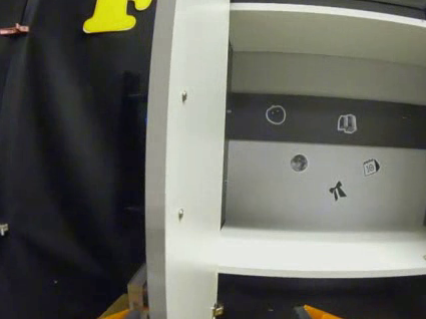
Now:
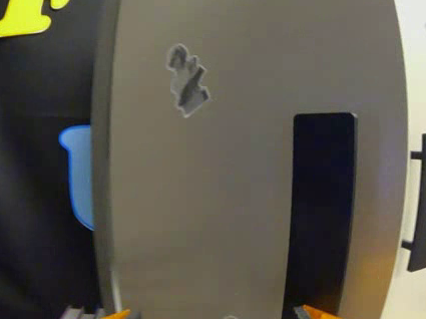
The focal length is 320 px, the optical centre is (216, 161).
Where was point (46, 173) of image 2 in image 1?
[132, 152]
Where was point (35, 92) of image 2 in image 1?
[124, 83]
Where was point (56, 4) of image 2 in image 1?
[140, 6]
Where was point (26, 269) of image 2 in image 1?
[104, 235]
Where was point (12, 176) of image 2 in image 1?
[100, 153]
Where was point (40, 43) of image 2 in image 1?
[127, 41]
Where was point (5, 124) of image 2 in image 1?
[96, 110]
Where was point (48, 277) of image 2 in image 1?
[122, 245]
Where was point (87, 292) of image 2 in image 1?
hidden
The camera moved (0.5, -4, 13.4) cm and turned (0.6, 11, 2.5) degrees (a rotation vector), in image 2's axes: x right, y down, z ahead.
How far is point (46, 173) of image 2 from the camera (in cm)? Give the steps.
Match in image 1: (132, 152)
Lens distortion: too large to triangulate
Depth by eye ≈ 73.4 cm
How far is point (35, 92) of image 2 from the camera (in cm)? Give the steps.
Match in image 1: (124, 83)
Lens distortion: too large to triangulate
Depth by eye ≈ 71.8 cm
